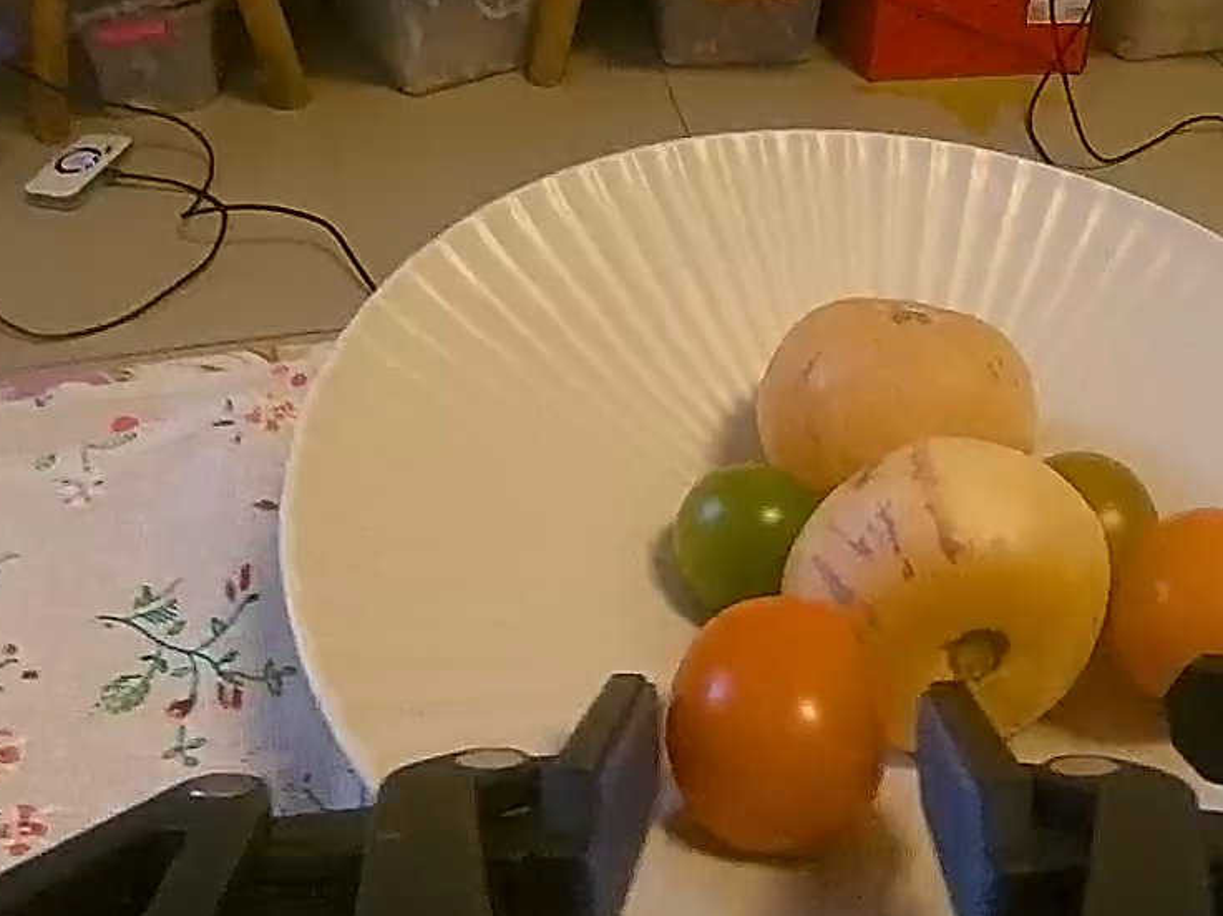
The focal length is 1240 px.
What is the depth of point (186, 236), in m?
0.842
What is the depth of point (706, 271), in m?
0.258
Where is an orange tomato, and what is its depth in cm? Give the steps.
Location: (777, 727)
Endpoints: (777, 599), (777, 862)
Apparent span = 862 − 599 = 263 px
Actual span ≈ 3.4 cm
Depth = focal length × actual span / apparent span = 1240 × 3.4 / 263 = 16.0 cm
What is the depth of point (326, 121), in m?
0.971
